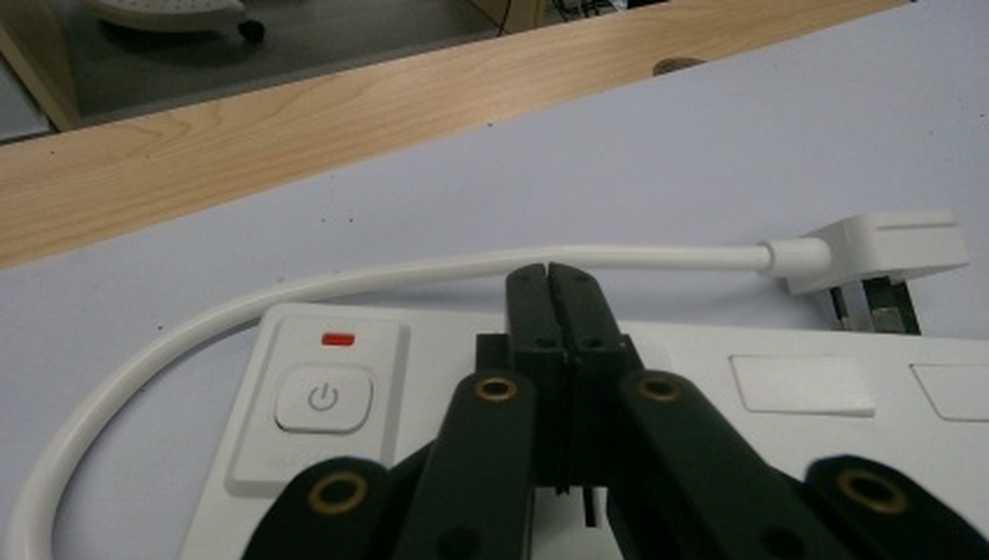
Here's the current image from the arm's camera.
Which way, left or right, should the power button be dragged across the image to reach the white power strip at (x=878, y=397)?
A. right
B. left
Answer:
A
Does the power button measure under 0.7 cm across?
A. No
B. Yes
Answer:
A
